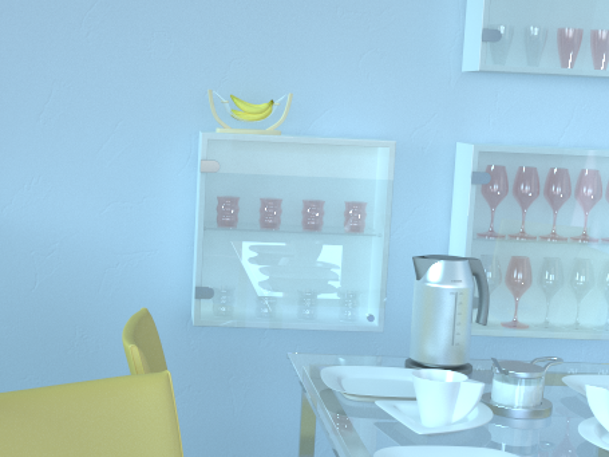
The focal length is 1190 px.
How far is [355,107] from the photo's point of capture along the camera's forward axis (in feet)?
9.54

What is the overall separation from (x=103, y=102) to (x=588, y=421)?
143 cm

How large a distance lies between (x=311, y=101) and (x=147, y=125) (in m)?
0.40

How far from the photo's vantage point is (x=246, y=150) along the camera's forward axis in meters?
2.73

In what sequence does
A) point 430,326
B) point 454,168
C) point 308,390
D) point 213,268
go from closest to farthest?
1. point 308,390
2. point 430,326
3. point 213,268
4. point 454,168

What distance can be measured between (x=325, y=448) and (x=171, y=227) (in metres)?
0.68

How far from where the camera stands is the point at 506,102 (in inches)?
116

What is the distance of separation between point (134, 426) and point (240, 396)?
1.29 meters

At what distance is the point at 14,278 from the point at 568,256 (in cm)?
133

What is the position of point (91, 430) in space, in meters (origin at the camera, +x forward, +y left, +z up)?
(1.63, 0.30, -0.28)

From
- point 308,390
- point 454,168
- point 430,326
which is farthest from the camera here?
point 454,168

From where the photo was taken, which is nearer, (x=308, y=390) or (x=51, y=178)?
(x=308, y=390)

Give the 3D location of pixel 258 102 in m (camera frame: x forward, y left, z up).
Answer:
(2.88, 0.11, 0.30)

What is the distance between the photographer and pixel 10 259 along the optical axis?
285cm

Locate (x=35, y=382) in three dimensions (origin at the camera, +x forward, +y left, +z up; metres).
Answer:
(2.89, 0.66, -0.38)

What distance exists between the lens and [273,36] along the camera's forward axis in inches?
113

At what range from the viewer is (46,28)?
2794 millimetres

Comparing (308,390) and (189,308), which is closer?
(308,390)

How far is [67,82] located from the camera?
2.82 meters

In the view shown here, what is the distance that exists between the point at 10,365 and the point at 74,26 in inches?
33.0

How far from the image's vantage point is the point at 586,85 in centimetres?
297

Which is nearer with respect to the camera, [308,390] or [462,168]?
[308,390]

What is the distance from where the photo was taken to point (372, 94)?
2.91m
